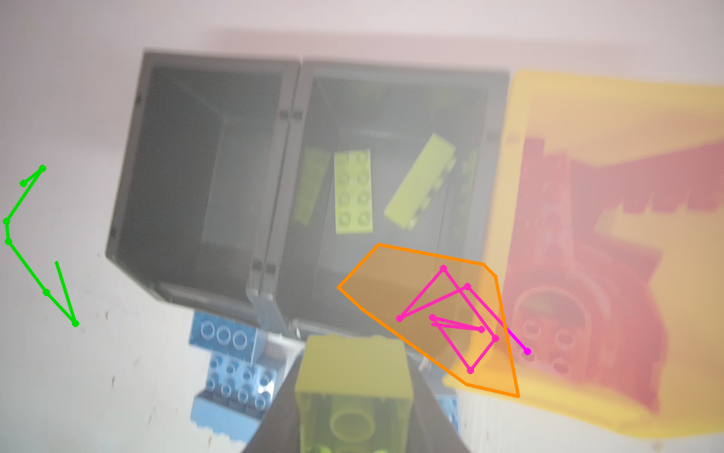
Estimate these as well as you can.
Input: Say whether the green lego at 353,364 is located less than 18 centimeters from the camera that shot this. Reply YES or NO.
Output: YES
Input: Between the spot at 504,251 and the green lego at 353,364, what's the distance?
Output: Around 9.9 centimeters.
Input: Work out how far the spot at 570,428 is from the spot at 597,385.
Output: Looks like 7.0 centimeters.
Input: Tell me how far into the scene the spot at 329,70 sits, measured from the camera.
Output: Maybe 15.4 centimeters.
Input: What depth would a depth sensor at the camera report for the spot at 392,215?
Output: The spot at 392,215 sits about 18.4 centimeters away.
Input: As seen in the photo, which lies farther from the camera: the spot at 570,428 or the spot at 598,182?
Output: The spot at 570,428 is more distant.
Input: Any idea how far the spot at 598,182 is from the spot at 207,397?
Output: It's about 32.7 centimeters.
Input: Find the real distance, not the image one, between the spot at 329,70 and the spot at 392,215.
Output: ~9.7 centimeters
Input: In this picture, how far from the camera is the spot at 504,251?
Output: 12.9 centimeters from the camera.
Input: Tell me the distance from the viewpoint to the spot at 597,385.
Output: The depth is 14.7 centimeters.
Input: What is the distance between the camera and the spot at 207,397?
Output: Approximately 21.4 centimeters.
